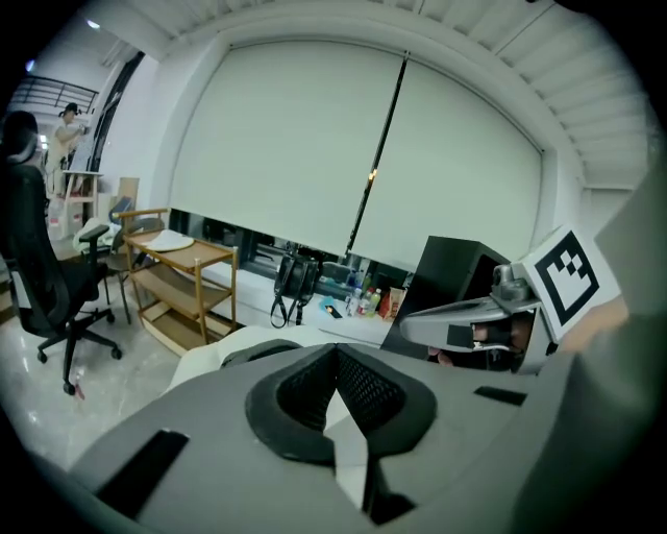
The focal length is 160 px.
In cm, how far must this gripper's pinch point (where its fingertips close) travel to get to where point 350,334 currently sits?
92.8

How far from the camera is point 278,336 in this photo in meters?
0.608

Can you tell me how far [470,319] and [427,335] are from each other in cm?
4.2

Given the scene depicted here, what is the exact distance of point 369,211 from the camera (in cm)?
95.4

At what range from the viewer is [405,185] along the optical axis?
898 millimetres

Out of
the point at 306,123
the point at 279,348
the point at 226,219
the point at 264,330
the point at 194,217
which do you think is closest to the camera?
the point at 279,348

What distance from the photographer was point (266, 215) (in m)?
0.984

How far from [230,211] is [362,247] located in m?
0.970

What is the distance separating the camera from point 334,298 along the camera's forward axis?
118.0cm

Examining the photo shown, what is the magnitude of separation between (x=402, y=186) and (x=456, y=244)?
1.848 ft

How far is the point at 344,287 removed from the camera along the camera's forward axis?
1.375 m

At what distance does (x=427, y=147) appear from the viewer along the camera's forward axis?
0.819m

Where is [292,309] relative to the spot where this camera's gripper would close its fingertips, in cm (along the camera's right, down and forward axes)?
(-26.7, 21.0, 80.1)

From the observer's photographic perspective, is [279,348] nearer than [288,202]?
Yes

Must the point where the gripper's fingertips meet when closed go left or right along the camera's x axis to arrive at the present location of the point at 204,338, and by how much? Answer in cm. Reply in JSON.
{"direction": "left", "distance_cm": 58.2}

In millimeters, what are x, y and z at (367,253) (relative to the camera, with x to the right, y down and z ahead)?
(211, -77, 1022)

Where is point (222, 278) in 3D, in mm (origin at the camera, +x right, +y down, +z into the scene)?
(-793, 94, 967)

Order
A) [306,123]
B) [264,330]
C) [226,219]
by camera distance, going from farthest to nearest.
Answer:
[226,219] → [306,123] → [264,330]

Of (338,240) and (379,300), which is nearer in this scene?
(338,240)

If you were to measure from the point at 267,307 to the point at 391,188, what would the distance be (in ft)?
3.583

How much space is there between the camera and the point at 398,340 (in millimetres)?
766

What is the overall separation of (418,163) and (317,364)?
1198 millimetres

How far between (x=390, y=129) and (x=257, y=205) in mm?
1021

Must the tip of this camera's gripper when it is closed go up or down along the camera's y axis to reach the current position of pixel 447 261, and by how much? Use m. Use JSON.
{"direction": "up", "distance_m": 0.072}

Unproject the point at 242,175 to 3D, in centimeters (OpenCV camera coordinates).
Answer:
(-65.0, -62.9, 91.8)

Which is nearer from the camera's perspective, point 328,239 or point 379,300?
point 328,239

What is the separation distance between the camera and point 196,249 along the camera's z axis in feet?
1.956
